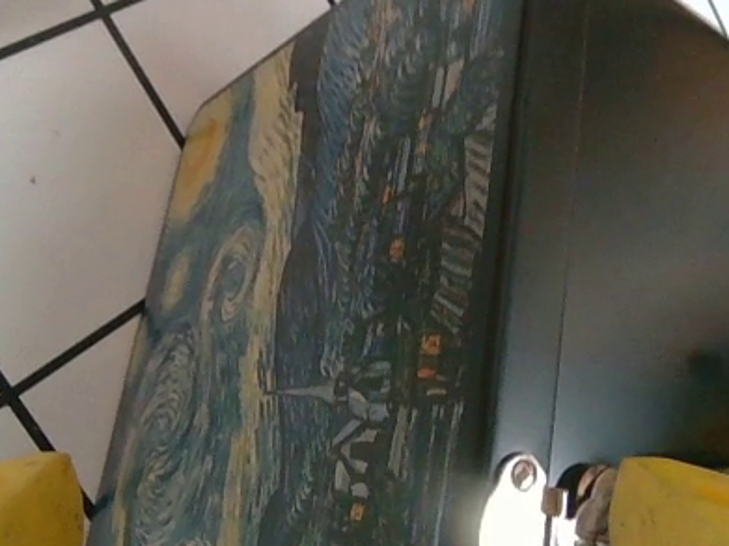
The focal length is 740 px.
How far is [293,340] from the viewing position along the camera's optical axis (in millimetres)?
170

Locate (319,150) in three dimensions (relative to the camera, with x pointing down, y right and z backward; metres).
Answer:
(-0.031, -0.011, -0.185)

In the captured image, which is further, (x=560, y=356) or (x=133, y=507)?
(x=133, y=507)

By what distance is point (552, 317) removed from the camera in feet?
0.42

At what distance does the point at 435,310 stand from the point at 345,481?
37 mm

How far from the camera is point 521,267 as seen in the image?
123mm

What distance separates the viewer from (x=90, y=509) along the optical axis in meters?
0.25

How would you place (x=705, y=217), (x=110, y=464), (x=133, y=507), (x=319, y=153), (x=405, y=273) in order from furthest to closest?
(x=110, y=464) > (x=133, y=507) > (x=319, y=153) > (x=705, y=217) > (x=405, y=273)

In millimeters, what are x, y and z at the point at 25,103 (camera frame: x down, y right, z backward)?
(-59, -118, -248)

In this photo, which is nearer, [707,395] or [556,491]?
[556,491]

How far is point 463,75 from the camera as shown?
0.468 feet

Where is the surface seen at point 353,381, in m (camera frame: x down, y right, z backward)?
(0.021, -0.002, -0.146)

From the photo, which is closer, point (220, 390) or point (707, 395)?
point (707, 395)

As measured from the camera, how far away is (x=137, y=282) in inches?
10.43

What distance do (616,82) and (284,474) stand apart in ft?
0.35

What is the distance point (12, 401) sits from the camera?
0.24m

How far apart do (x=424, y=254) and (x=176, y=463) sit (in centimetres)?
10.3

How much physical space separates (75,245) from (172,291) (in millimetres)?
43

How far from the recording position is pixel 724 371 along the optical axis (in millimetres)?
161

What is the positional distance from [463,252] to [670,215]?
0.06 meters

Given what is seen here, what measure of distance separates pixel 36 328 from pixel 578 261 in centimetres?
18.5

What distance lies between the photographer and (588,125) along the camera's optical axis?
143 mm

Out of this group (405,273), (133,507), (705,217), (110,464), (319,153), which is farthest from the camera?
(110,464)
